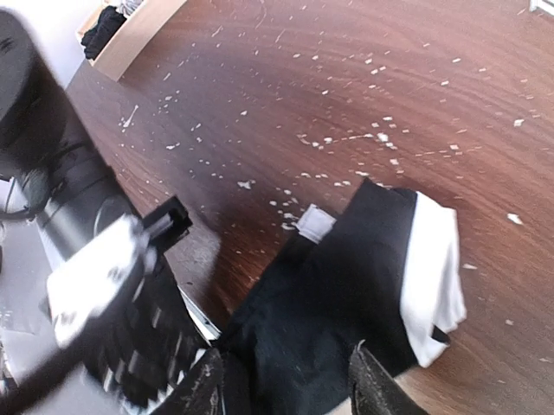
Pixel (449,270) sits 15.0 cm from the camera.
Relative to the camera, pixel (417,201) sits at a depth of 16.7 cm.
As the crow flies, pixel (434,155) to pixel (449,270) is 7.5 cm.
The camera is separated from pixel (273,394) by 16.3 cm.
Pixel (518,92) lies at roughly 15.3 cm from the camera.
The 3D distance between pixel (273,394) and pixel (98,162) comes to 18.0 cm.
